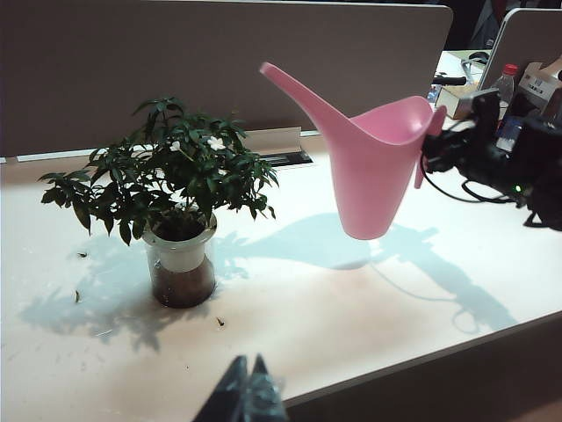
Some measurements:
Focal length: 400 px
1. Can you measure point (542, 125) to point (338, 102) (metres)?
About 0.646 m.
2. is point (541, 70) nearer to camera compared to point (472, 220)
Nope.
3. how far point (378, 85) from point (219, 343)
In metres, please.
About 0.843 m.
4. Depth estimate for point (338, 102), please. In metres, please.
About 1.113 m.
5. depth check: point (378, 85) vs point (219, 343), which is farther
Point (378, 85).
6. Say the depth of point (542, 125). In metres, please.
About 0.527 m.
